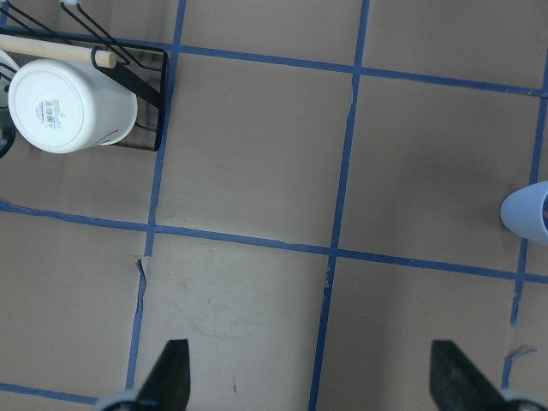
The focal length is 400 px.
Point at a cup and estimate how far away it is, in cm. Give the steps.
Pixel: (527, 213)
Endpoints: (524, 187), (524, 238)
Size in the image = 238 - 187 = 51 px
Actual size ≈ 6.1 cm
Depth = focal length * actual size / size in the image = 400 * 6.1 / 51 = 47.8 cm
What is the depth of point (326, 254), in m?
0.513
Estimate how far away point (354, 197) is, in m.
0.512
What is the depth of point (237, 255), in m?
0.516
